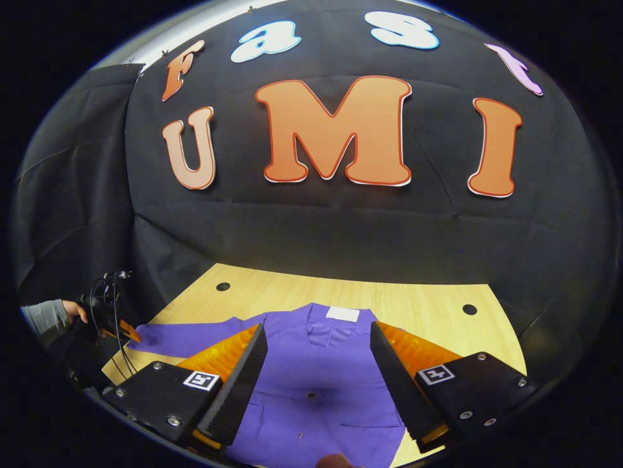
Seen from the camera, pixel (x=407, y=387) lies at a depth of 2.5 inches.
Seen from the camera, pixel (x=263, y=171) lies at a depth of 20.9 inches.
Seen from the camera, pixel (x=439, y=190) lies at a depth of 17.0 inches.
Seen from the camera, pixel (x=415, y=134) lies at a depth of 14.6 inches.
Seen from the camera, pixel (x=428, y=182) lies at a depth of 16.9 inches.
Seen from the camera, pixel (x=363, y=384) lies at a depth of 12.4 inches.
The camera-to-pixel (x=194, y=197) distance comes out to 25.6 inches.
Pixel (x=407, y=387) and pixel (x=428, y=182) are 19.2 inches apart.
